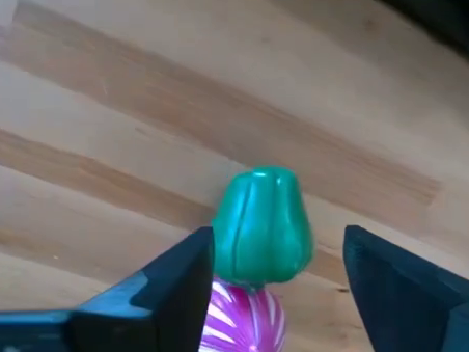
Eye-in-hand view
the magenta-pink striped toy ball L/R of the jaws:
left
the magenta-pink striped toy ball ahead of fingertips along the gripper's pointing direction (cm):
2.2
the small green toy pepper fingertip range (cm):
3.0
